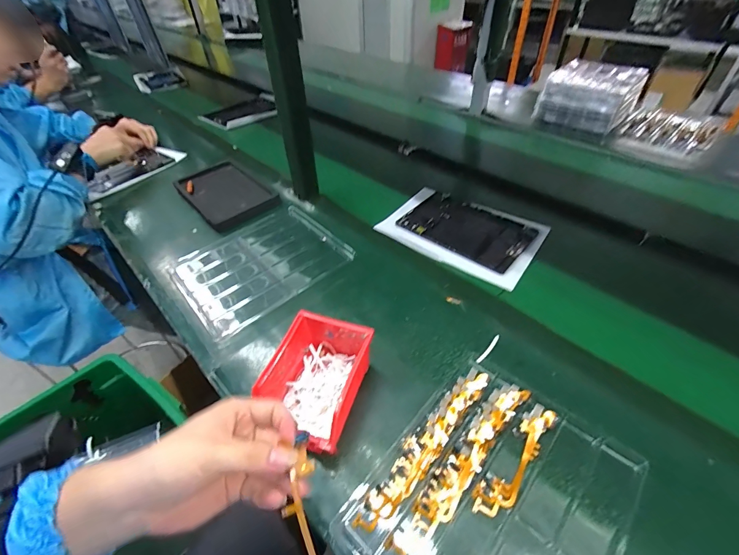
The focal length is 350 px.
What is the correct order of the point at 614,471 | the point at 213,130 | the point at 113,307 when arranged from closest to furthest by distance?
1. the point at 614,471
2. the point at 113,307
3. the point at 213,130

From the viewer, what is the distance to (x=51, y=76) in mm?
1614

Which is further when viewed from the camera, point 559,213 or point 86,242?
point 86,242

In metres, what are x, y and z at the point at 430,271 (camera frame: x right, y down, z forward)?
(0.106, -0.010, 0.603)

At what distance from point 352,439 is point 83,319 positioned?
911 millimetres

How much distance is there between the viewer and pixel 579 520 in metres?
0.35

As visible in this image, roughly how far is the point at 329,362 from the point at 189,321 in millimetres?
255

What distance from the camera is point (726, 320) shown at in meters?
0.62

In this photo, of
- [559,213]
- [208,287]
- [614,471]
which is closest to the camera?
[614,471]

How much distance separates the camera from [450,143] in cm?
138.8

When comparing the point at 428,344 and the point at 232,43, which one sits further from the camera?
the point at 232,43

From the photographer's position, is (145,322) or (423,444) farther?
(145,322)

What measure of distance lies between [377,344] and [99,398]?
0.63 m

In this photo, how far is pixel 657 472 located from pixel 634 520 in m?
0.06

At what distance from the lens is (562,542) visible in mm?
336

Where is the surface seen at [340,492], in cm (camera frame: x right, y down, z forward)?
(-3.1, 23.3, 37.7)

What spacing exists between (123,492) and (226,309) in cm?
35.7

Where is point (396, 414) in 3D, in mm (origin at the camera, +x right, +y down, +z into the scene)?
(33, 171, 434)

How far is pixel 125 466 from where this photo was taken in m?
0.25

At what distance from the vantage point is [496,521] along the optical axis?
0.35 metres

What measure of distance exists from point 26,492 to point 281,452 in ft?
0.61

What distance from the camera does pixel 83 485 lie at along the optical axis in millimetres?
244

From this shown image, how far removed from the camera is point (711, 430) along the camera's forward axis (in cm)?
40.2
